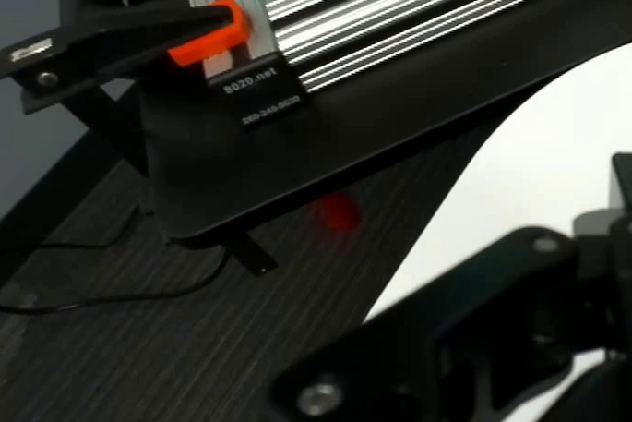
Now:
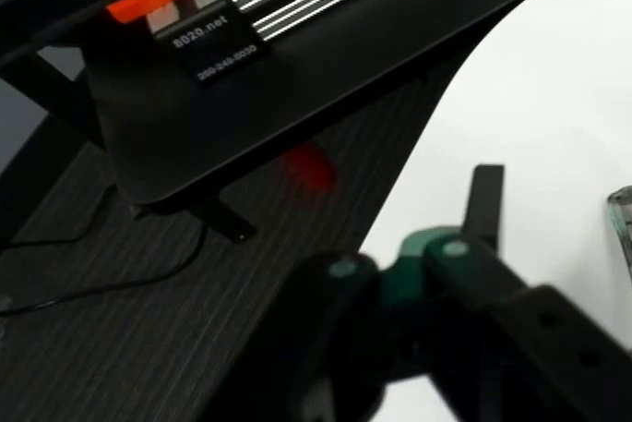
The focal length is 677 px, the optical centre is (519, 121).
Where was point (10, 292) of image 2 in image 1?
[36, 290]
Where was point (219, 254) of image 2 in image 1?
[238, 275]
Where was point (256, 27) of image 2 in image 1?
[302, 79]
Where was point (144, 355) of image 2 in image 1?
[154, 369]
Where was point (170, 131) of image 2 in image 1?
[211, 169]
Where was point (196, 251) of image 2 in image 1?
[218, 270]
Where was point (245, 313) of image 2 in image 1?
[257, 337]
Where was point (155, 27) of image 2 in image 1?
[209, 73]
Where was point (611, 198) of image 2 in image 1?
hidden
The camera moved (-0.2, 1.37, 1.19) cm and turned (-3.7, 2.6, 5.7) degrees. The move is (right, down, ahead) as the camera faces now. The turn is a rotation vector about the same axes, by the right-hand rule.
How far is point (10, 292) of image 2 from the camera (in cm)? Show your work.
Match in image 1: (36, 290)
Lens distortion: small
With the camera's turn undone = (36, 290) rotated by (3.7, -2.6, -5.7) degrees = (14, 298)
Parallax in y = 298 - 292 = 6 px, too small to triangulate
Depth ≈ 117.2 cm
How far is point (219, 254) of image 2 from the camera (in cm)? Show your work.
Match in image 1: (238, 275)
Lens distortion: small
With the camera's turn undone = (238, 275) rotated by (3.7, -2.6, -5.7) degrees = (220, 261)
Parallax in y = 261 - 254 = 7 px, too small to triangulate
Depth ≈ 114.2 cm
